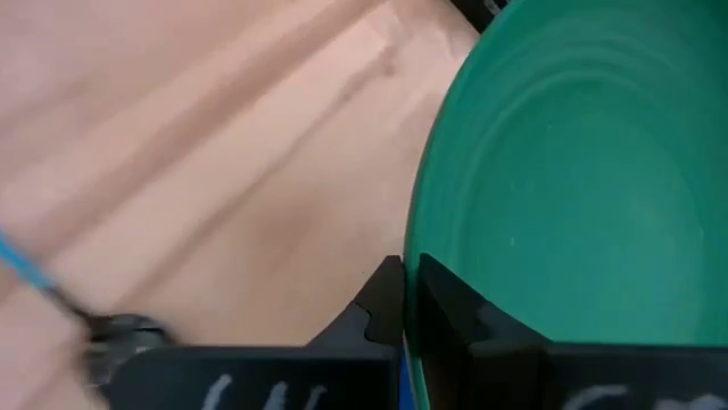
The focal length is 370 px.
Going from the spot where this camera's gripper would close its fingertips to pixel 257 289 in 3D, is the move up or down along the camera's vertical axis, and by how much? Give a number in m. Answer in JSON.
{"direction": "down", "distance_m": 0.034}

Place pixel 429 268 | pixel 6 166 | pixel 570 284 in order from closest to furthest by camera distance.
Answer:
pixel 429 268 < pixel 570 284 < pixel 6 166

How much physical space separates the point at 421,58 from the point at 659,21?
9.18 inches

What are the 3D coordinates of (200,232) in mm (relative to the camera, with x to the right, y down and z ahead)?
(-101, 16, 227)

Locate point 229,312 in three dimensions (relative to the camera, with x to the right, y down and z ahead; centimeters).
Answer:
(-8.1, 6.4, 22.2)

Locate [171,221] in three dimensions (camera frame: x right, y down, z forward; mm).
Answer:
(-117, 9, 222)

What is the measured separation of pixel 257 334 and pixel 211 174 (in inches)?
4.17

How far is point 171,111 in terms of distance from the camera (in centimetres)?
24.0

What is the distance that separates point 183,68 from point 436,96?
0.727 ft

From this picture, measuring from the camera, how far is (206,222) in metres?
0.230

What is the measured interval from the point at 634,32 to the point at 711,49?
0.044 metres

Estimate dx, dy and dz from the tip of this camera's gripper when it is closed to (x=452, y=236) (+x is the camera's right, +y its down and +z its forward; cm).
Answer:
(2.0, -0.8, 1.9)

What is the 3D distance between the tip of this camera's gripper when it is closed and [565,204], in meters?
0.082

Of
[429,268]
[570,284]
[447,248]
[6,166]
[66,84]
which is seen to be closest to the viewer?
[429,268]

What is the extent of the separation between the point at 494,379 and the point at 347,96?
0.945 feet

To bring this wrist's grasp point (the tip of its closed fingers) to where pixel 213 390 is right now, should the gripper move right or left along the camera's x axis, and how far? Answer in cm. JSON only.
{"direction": "left", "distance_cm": 2.6}

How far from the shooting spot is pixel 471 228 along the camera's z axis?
132 millimetres

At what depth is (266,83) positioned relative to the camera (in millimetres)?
278

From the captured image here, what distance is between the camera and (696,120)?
0.163 m

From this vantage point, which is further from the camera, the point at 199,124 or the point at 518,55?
the point at 199,124

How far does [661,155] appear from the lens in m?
0.161

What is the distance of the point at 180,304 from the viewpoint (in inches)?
8.30

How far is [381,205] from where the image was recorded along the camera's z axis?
0.293m

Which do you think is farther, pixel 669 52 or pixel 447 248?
pixel 669 52

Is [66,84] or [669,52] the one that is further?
[66,84]

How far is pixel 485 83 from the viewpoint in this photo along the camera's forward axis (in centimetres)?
12.5

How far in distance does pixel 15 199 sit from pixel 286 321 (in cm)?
16.0
